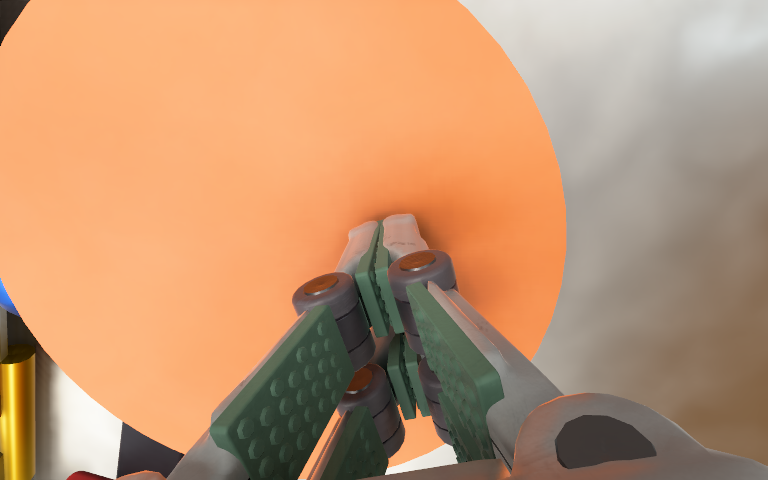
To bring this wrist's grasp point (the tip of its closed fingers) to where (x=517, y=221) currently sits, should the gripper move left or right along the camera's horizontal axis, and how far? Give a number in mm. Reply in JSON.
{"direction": "right", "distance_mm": 45}

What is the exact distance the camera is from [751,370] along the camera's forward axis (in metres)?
0.294

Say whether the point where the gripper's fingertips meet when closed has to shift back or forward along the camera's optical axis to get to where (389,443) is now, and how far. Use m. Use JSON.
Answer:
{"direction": "back", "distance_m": 0.030}

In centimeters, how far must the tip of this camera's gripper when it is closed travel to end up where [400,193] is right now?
3.8

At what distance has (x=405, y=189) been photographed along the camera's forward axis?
0.435 feet

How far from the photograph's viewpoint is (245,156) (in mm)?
132

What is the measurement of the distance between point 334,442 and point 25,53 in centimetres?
16.3

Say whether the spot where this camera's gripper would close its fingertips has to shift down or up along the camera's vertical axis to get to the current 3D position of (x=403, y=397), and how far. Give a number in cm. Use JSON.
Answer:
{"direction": "down", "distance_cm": 2.5}

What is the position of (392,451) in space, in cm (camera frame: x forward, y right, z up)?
(9.8, 0.2, -5.8)

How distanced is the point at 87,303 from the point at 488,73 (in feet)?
0.615

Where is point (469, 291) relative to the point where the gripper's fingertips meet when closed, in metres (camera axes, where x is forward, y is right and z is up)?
(0.018, 0.029, 0.000)

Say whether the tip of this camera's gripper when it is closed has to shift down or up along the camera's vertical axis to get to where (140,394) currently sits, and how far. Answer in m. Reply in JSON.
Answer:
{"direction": "down", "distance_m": 0.054}

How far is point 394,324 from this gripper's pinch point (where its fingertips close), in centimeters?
3.1

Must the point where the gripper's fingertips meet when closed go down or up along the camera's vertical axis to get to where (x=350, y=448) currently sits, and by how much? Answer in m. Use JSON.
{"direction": "down", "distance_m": 0.026}

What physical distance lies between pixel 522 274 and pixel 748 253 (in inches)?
9.50

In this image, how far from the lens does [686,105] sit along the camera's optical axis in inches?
9.08

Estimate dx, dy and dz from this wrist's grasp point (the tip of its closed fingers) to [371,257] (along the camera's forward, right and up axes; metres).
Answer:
(-0.026, -0.009, 0.016)

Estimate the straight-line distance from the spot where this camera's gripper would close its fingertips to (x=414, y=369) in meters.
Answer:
0.031

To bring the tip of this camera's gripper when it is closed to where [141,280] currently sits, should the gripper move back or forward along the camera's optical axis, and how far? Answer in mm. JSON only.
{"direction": "forward", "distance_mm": 25}

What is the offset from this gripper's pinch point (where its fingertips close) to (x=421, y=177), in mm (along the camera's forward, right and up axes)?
(3, 8, 43)
